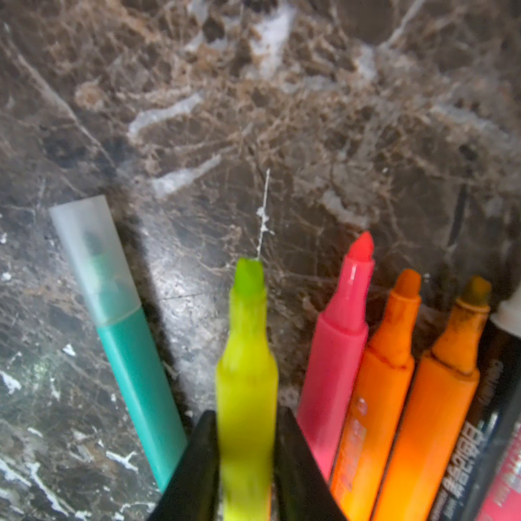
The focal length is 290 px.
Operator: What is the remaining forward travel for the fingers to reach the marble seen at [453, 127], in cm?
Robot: 2.1 cm
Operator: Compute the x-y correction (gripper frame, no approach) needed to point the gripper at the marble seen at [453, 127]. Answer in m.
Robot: right by 0.054 m / up by 0.083 m
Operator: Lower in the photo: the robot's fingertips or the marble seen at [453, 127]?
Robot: the robot's fingertips
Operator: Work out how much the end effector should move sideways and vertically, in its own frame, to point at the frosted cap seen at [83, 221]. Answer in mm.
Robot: left by 50 mm / up by 58 mm
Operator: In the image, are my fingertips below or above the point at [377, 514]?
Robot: above
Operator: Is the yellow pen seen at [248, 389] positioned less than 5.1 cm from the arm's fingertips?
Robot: yes
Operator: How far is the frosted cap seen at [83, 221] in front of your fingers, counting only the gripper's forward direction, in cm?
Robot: 2.1 cm
